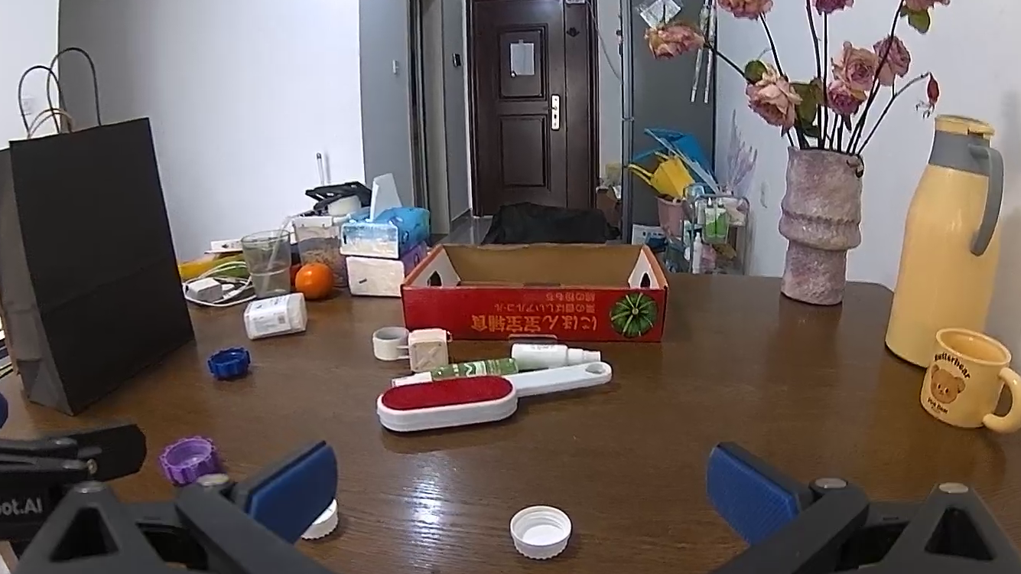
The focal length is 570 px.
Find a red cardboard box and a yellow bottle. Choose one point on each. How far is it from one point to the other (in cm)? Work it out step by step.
Red cardboard box: pixel (588, 293), depth ≈ 67.8 cm
Yellow bottle: pixel (949, 259), depth ≈ 53.7 cm
Gap in the image plane ≈ 42.9 cm
Depth gap = 67.8 − 53.7 = 14.1 cm
Total distance = √(gap in the image plane² + depth gap²) = √(42.9² + 14.1²) = 45.2 cm
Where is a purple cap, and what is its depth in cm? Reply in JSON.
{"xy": [188, 459], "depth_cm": 44.3}
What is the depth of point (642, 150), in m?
3.236
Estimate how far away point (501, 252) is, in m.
0.903
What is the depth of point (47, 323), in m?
0.473
